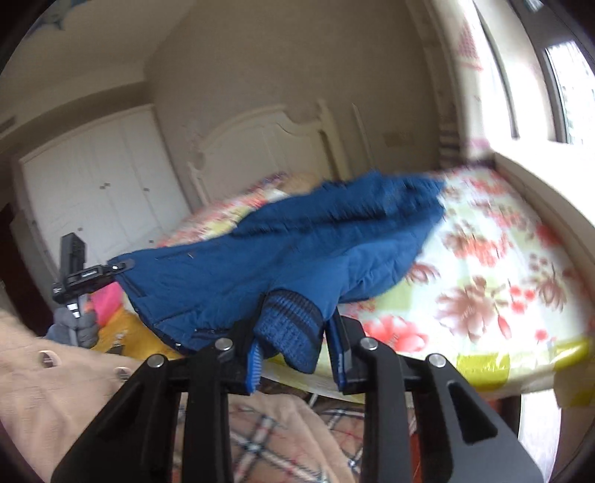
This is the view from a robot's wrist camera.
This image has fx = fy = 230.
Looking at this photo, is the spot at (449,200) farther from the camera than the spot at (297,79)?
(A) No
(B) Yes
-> (A)
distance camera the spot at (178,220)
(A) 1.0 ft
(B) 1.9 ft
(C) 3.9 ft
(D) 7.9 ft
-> (D)
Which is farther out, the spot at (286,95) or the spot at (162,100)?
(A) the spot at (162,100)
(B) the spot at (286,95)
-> (A)
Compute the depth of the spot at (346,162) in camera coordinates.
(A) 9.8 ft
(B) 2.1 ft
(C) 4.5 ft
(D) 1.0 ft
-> (C)
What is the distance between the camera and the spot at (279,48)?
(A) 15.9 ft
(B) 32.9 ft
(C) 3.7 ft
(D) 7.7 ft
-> (C)
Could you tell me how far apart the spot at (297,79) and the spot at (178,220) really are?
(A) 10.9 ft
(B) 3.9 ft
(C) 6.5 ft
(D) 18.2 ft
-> (C)
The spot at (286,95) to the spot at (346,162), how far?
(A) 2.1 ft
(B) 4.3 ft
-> (A)
